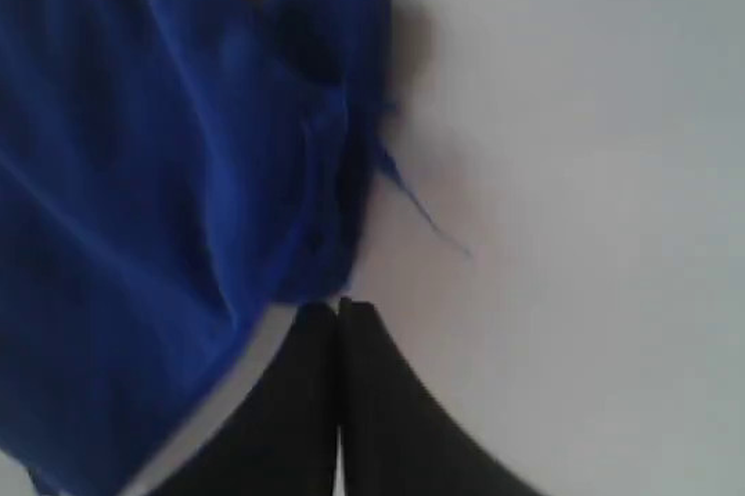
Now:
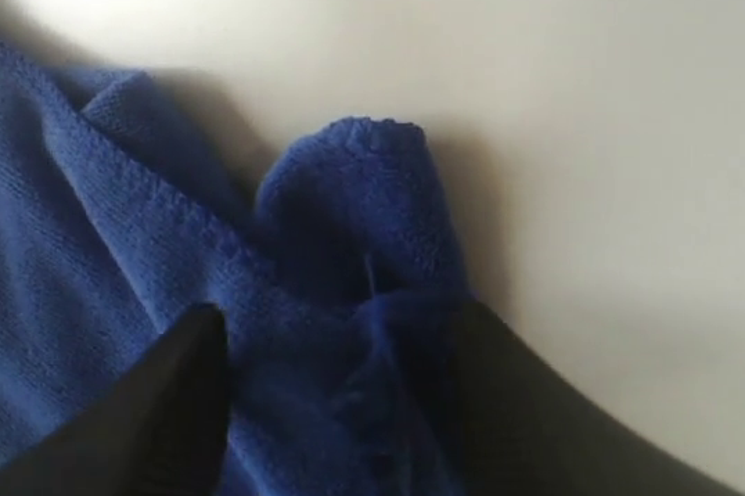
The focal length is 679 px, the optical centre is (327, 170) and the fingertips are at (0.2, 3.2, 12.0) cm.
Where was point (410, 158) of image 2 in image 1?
[378, 5]
